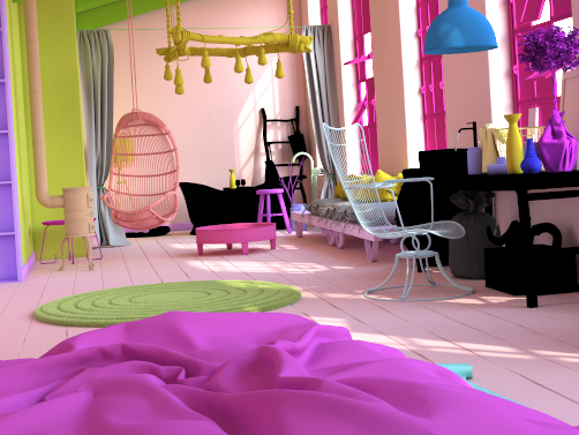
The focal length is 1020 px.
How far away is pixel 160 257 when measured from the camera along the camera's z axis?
11.0 meters

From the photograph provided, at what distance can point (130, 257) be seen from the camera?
11248mm

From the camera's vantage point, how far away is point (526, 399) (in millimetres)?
4107

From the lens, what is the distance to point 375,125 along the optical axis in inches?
495

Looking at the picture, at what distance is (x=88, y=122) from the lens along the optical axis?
42.3ft

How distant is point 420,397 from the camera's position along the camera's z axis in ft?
8.53

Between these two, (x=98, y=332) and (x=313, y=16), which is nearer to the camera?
(x=98, y=332)

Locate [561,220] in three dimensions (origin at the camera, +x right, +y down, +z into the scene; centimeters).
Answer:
(193, 2, 733)

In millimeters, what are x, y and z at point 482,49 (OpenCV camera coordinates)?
(1406, -1227, 7429)

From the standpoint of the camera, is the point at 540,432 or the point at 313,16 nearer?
the point at 540,432

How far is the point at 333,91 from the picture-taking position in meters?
13.5

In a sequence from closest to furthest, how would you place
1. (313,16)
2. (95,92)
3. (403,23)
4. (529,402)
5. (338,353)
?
(338,353) < (529,402) < (403,23) < (95,92) < (313,16)

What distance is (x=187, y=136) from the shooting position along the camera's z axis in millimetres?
15096

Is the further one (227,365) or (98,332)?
(98,332)

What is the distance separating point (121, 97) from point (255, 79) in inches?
79.1

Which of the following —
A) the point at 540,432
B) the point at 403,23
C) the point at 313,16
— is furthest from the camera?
the point at 313,16

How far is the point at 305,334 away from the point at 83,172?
8.79m

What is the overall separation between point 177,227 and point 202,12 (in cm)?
322

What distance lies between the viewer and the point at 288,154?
15400 mm

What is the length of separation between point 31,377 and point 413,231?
15.1ft

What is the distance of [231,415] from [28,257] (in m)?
8.42

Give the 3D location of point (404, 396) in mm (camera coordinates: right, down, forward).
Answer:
(292, 455, 2638)

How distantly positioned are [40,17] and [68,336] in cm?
619
